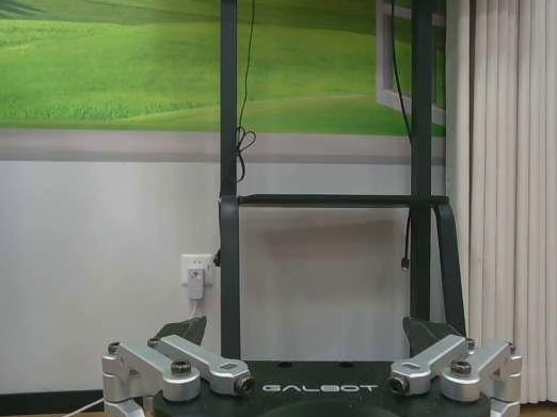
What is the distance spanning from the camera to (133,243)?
3.745ft

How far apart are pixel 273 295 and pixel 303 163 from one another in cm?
38.6

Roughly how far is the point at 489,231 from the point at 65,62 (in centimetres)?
121.3

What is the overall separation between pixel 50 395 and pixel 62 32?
97.2 centimetres

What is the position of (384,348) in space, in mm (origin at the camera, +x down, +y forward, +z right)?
(417, 1217, 316)

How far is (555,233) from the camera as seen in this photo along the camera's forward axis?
1.111 metres

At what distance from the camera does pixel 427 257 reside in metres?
1.101

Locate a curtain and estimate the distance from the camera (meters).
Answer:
(514, 173), 1.108 meters

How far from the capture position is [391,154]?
121.9cm

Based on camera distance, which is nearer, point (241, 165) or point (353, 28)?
point (241, 165)

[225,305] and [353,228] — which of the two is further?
[353,228]

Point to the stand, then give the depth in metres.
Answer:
[229,183], 1.028 metres

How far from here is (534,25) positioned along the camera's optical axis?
3.663 feet

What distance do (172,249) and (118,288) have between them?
0.591ft

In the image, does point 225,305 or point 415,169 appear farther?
point 415,169

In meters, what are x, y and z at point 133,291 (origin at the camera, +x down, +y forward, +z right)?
(0.230, 1.140, -0.397)

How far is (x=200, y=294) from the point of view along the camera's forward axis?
1128 mm

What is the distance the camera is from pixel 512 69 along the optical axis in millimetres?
1110

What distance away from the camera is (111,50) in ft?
3.739
